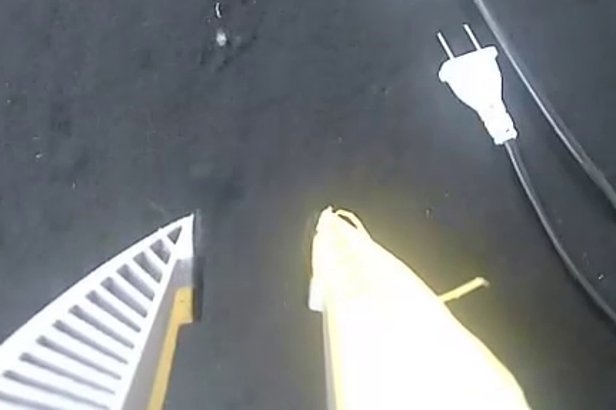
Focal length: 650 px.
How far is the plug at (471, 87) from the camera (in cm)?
26.8
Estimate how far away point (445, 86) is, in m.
0.265
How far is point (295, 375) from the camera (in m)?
0.235
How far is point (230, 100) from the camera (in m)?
0.268
